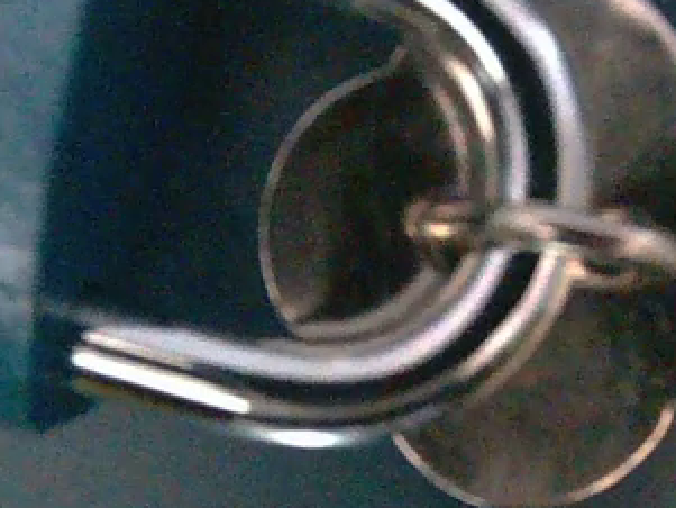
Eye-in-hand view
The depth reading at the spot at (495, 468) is 7.5 centimetres.
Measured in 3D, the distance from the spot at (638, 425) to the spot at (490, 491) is 1.4 centimetres.
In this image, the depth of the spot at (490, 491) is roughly 7.6 centimetres.
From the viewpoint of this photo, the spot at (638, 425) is 7.1 centimetres away.
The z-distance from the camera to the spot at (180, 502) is 9.1 centimetres.
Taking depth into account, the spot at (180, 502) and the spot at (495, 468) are 3.5 centimetres apart.
